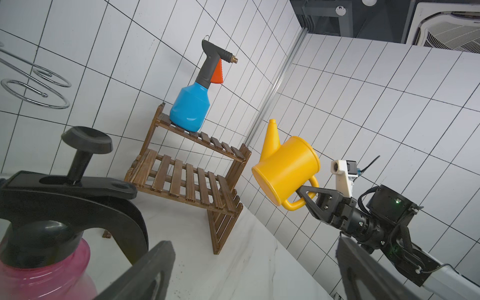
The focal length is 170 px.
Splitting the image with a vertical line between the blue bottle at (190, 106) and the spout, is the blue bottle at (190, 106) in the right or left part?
left
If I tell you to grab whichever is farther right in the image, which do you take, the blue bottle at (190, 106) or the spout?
the spout
